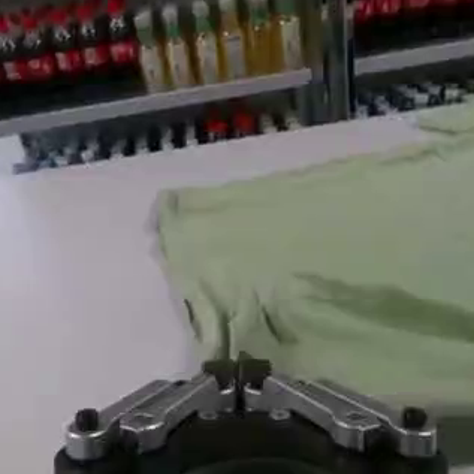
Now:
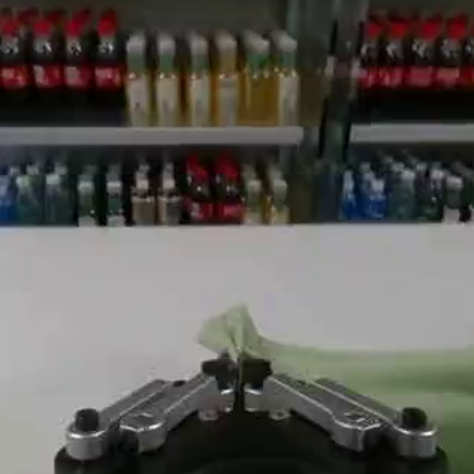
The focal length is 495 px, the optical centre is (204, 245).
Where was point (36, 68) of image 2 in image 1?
[58, 54]
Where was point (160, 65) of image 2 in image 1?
[168, 32]
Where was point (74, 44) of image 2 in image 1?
[88, 27]
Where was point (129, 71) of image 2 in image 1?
[140, 43]
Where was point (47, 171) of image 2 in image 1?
[81, 149]
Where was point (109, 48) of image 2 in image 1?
[120, 26]
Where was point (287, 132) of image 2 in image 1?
[296, 75]
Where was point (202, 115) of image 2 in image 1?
[213, 73]
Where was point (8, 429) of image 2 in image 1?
[55, 277]
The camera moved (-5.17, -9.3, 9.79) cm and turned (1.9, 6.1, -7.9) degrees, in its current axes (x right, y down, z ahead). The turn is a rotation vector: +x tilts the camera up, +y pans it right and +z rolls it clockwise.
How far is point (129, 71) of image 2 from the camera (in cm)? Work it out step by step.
Match in image 1: (140, 43)
Lens distortion: small
With the camera's turn undone = (140, 43) rotated by (-1.9, -6.1, 7.9) degrees = (114, 48)
Disparity in y = 48 - 71 = -23 px
Pixels from centre = 48 - 245 = -197 px
Depth = (focal length * move down - pixels from centre * move ahead) / disparity = (495 * (-9.3) - (-197) * 9.79) / (-23) = (-4603.5 - (-1928.63)) / (-23) = -2674.87 / (-23) = 116.3 cm
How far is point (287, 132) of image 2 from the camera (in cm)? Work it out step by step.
Match in image 1: (296, 75)
Lens distortion: small
With the camera's turn undone = (296, 75) rotated by (-1.9, -6.1, 7.9) degrees = (262, 106)
Disparity in y = 106 - 132 = -26 px
Pixels from centre = 106 - 245 = -139 px
Depth = (focal length * move down - pixels from centre * move ahead) / disparity = (495 * (-9.3) - (-139) * 9.79) / (-26) = (-4603.5 - (-1360.81)) / (-26) = -3242.69 / (-26) = 124.7 cm
